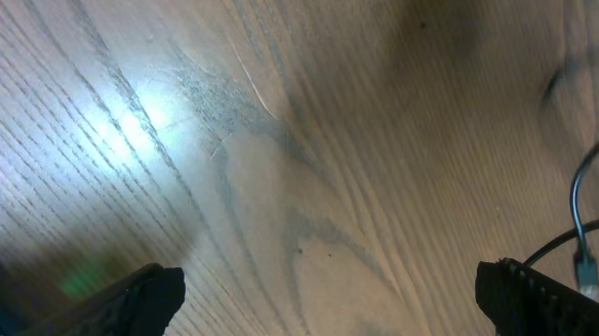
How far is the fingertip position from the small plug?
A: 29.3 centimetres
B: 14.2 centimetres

A: 29.3 centimetres

